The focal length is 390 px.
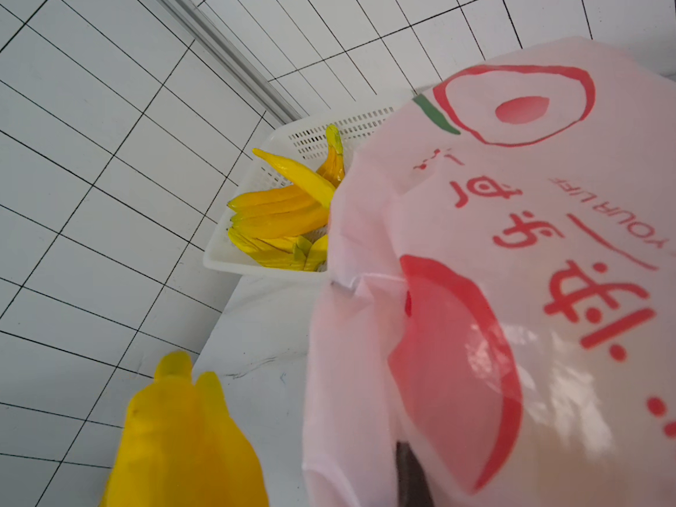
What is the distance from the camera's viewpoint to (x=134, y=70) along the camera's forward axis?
70.3 cm

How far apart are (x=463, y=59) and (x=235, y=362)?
543 mm

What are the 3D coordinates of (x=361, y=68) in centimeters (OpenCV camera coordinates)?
(4.1, -28.1, 63.3)

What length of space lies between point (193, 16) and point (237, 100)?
0.146 m

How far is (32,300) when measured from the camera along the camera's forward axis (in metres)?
0.648

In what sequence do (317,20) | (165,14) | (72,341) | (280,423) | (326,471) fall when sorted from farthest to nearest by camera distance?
(165,14), (72,341), (317,20), (280,423), (326,471)

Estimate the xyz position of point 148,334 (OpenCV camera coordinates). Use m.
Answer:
(-0.322, 0.130, 0.743)

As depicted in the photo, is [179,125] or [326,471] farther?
[179,125]

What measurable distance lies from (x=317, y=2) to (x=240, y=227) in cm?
33.1

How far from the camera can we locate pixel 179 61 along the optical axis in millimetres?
743

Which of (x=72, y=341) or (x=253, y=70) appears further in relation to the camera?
(x=253, y=70)

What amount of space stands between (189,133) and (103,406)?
1.493 feet

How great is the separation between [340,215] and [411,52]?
0.484 meters

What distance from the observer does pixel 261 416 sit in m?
0.552

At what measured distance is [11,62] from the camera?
0.614 meters

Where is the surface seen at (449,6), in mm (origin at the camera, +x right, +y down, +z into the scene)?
(137, -282, 457)

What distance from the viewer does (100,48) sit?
0.672 metres

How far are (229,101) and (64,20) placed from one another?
10.07 inches

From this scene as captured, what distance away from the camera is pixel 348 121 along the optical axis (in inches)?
23.62

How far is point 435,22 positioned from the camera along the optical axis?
0.487 m

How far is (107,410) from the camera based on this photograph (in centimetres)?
71.5

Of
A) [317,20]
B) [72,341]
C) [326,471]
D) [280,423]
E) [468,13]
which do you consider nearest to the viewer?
[326,471]

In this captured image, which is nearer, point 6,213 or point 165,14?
point 6,213
